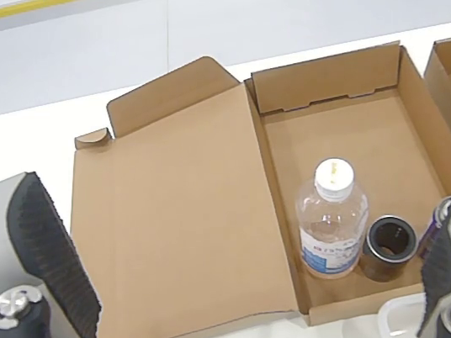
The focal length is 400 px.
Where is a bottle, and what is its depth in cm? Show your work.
Pixel: (333, 206)
Edges: (299, 223), (367, 213)
Size in pixels = sqrt((367 - 299)**2 + (223 - 213)**2) = 69 px
Real size ~ 6.1 cm
Depth = focal length * real size / size in pixels = 400 * 6.1 / 69 = 35.4 cm
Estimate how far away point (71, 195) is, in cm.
55.4
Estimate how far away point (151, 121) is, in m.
0.559
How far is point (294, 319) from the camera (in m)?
0.446
